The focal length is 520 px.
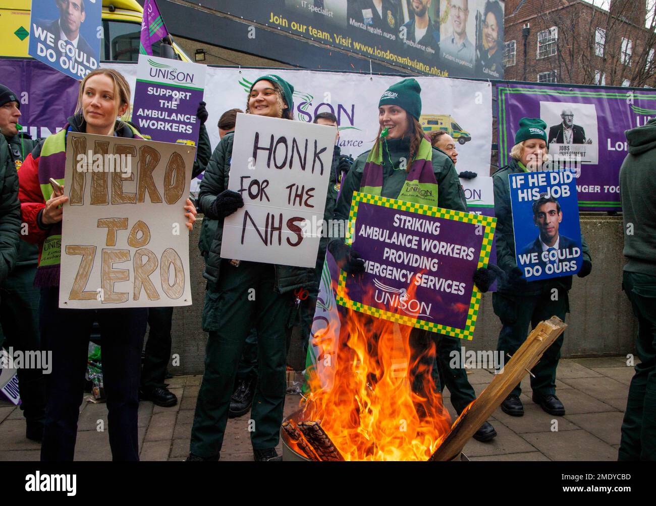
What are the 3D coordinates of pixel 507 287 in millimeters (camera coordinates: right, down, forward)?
(1492, 282, 4305)

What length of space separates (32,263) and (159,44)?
4187 mm

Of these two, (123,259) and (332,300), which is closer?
(123,259)

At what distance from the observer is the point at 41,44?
4055 millimetres

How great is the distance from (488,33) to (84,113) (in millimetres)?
22301

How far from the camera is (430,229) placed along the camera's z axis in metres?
2.73

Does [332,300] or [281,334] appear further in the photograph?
[332,300]

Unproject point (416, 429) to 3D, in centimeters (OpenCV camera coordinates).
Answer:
(44, 88, 259)

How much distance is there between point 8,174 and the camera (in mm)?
2506

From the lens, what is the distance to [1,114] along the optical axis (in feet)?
12.5

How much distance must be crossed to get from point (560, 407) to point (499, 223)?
65.1 inches

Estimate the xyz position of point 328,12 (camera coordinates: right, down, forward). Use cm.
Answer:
(2, -682, 1473)

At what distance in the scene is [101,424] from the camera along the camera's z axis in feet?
12.9

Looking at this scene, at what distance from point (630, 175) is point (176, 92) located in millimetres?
3666

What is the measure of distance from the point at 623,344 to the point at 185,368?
5130mm

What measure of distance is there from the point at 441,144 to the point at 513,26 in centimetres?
2766

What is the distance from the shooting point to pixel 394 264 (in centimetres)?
277

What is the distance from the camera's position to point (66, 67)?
4.29m

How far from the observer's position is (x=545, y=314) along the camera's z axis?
4516 millimetres

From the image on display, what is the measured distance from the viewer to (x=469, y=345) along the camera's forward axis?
5.86m
